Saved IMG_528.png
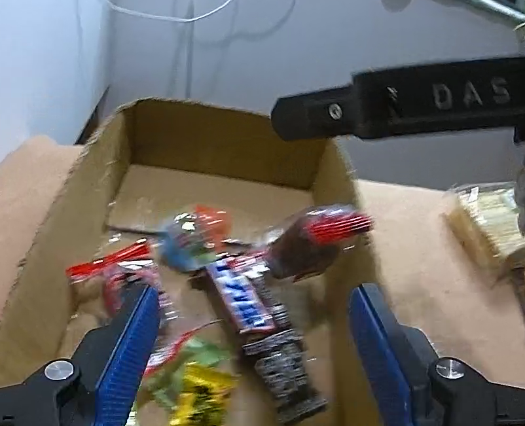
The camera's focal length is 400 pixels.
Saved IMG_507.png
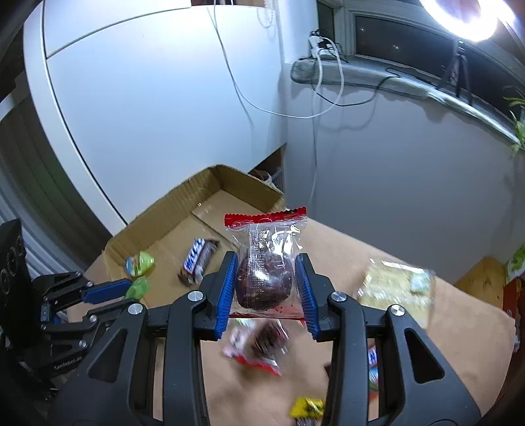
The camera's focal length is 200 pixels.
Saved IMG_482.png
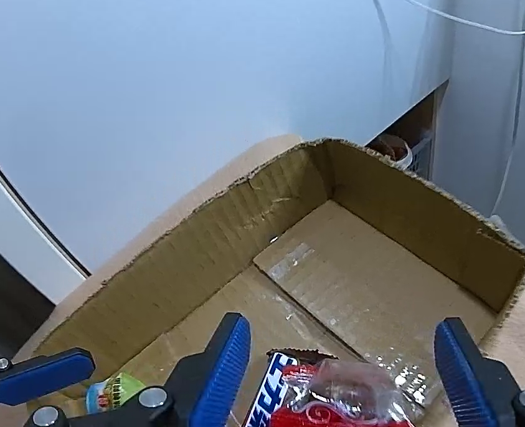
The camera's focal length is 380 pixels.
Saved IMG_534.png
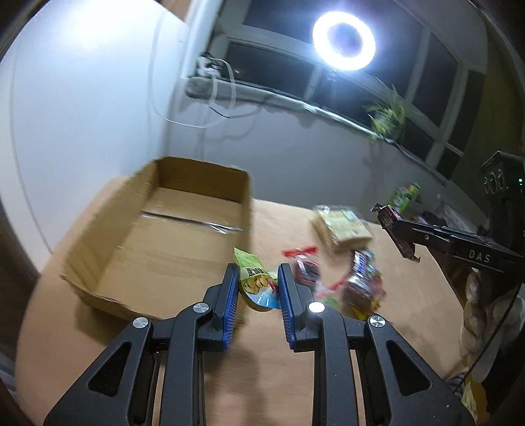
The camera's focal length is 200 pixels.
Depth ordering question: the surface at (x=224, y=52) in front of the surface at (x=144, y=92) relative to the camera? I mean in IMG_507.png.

no

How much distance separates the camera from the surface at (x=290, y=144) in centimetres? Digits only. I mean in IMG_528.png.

31.3

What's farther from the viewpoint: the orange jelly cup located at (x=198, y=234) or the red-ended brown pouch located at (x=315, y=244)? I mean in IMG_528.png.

orange jelly cup

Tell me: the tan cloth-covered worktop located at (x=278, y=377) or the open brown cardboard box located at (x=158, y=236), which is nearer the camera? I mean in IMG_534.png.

tan cloth-covered worktop

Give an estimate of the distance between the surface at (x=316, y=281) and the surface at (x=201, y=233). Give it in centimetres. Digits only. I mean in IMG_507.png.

26.2

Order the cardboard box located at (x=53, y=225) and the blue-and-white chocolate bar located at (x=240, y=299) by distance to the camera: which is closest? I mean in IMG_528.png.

cardboard box

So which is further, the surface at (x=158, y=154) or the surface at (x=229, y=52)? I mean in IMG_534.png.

surface at (x=229, y=52)

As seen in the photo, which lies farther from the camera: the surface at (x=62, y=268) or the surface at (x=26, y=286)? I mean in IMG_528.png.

surface at (x=62, y=268)

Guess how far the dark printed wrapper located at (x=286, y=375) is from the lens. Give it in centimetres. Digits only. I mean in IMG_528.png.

19.4

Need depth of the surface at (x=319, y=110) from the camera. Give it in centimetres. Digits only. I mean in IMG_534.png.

64.7

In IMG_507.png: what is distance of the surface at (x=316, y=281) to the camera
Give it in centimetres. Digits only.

9.0

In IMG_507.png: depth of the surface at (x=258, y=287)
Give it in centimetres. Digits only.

10.3

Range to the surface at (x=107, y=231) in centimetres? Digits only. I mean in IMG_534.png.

18.5

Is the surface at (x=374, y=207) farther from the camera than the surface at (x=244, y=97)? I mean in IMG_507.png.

yes

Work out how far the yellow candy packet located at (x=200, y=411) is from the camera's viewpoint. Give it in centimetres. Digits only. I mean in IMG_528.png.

17.4

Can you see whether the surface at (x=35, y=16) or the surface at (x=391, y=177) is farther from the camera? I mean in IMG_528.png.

surface at (x=391, y=177)

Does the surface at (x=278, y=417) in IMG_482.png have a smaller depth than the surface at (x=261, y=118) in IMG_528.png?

yes

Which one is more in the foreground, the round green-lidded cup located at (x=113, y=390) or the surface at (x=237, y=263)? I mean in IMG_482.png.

round green-lidded cup located at (x=113, y=390)

